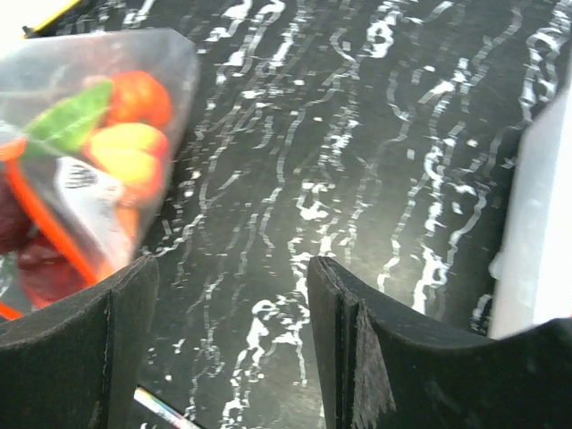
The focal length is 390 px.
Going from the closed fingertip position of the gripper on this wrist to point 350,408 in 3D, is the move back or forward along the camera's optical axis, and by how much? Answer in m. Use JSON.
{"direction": "back", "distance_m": 0.061}

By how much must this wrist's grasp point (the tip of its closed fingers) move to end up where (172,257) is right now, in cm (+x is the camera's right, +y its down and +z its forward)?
(-10.4, 2.9, 26.5)

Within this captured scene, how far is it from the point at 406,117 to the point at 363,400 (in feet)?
1.23

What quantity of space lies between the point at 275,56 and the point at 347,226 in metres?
0.21

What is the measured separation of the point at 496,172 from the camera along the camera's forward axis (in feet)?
1.28

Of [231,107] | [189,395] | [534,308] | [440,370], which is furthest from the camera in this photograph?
[231,107]

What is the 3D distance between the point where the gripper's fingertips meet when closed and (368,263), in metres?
0.26

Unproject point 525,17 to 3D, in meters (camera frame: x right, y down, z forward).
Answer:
(0.243, -0.201, 0.415)

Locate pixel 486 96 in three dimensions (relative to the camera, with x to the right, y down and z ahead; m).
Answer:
(0.200, -0.118, 0.405)

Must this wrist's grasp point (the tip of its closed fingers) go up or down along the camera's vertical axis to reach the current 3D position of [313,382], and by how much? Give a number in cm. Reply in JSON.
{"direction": "down", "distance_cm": 14.4}

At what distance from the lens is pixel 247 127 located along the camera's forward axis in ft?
1.41

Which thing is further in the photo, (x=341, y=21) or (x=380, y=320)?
(x=341, y=21)

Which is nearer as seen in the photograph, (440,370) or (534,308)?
(440,370)

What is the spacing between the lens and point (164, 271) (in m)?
0.41

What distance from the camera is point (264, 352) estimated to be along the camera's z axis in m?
0.39

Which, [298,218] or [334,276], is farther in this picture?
[298,218]

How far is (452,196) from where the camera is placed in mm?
392

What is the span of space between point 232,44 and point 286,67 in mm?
72

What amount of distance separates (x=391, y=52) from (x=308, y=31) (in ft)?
0.31

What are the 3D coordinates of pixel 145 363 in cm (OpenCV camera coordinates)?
(-15.0, 15.8, 39.7)

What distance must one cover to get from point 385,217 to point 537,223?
13.8 cm

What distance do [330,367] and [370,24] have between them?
419 mm

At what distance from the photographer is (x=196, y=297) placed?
403 mm

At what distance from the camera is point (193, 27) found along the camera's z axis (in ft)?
1.51

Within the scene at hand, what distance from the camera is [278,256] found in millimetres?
401

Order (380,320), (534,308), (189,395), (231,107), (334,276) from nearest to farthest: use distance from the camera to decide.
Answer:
(380,320) → (334,276) → (534,308) → (189,395) → (231,107)

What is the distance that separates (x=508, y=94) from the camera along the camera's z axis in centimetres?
40.3
